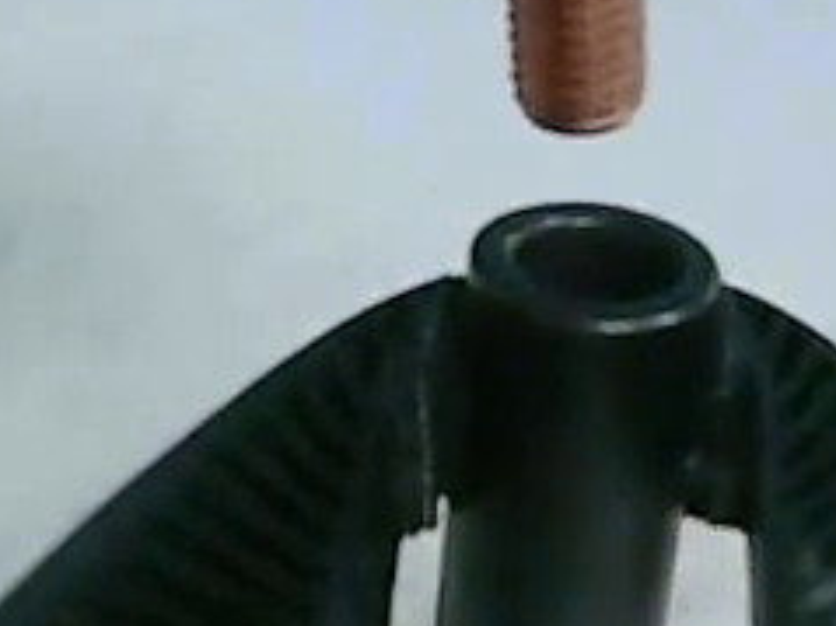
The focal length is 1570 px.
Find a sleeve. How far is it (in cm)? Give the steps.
Position in the image: (578, 456)
Opposite edges: (452, 451), (703, 471)
Apparent size = √((703 - 452)² + (471 - 451)²) = 252 px
True size ≈ 2.0 cm
Distance = focal length · true size / apparent size = 1570 · 2.0 / 252 = 12.5 cm
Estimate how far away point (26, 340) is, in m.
0.286
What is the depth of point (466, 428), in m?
0.125
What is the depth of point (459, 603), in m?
0.131
